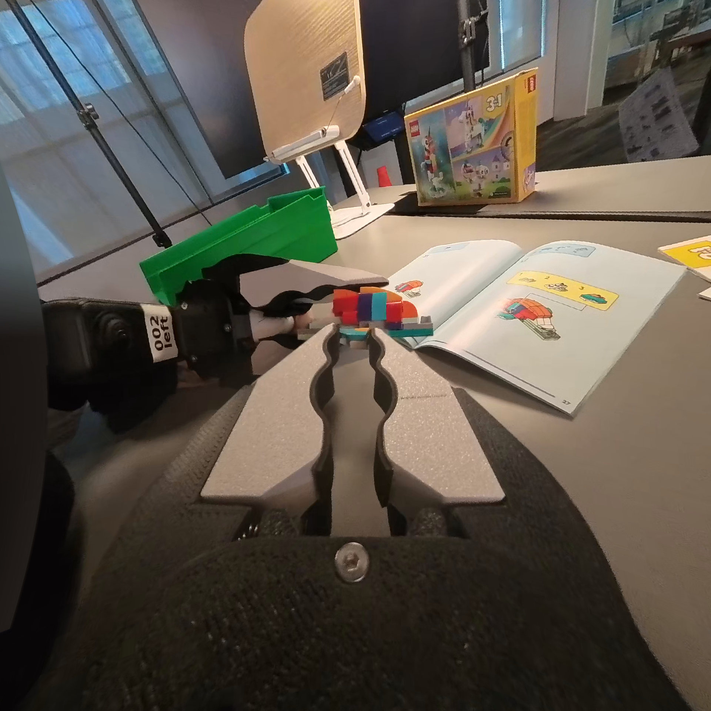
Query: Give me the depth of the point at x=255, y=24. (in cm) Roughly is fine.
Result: 56 centimeters
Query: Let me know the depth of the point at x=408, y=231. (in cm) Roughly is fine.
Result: 49 centimeters
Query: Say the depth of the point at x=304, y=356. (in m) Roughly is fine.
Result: 0.11 meters
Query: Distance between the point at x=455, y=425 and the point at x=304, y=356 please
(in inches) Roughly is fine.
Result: 2 inches
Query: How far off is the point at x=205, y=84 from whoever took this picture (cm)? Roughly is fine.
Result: 122 centimeters
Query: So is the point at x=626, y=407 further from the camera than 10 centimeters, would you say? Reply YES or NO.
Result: YES
